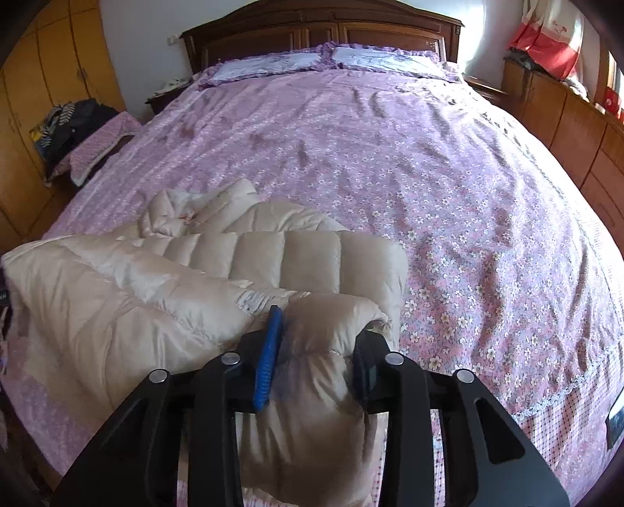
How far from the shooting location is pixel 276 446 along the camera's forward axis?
7.1 cm

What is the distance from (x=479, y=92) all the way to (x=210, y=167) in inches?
68.83

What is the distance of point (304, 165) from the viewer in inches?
14.04

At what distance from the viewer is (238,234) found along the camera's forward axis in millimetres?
220

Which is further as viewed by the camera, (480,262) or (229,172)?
(229,172)

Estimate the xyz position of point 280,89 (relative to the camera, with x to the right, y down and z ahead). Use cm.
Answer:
(-11.0, -60.9, 72.5)

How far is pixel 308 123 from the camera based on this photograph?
46.4cm

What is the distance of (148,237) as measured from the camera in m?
0.247

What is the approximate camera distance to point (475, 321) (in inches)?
7.12

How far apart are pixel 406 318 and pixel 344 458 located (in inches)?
5.95

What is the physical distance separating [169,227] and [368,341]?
0.271 m

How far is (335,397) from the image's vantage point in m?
0.078

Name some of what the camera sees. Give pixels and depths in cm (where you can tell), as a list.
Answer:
- bed [448, 187]: 30.3 cm
- dark wooden headboard [320, 31]
- jacket [249, 261]: 19.7 cm

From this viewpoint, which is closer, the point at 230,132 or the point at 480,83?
the point at 230,132

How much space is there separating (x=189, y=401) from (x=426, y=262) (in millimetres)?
231

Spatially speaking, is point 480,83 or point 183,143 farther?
point 480,83

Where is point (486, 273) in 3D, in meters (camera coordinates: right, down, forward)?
(0.186, 0.018, 0.206)

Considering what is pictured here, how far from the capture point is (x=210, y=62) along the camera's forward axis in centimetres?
121.8
